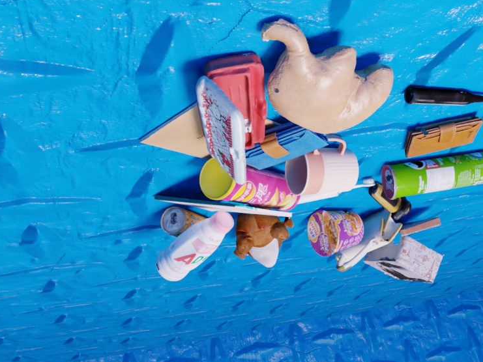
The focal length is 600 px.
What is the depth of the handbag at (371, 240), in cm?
146.7
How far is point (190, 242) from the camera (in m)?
1.101
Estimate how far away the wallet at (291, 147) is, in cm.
95.5
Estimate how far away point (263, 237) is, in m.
1.252
